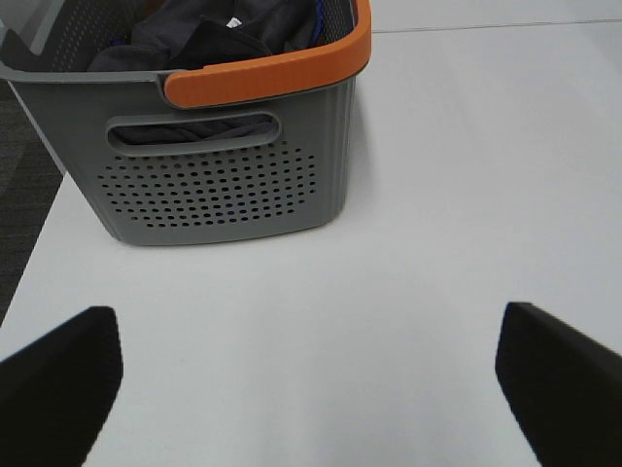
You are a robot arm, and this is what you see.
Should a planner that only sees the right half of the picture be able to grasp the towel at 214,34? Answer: no
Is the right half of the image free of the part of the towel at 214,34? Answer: yes
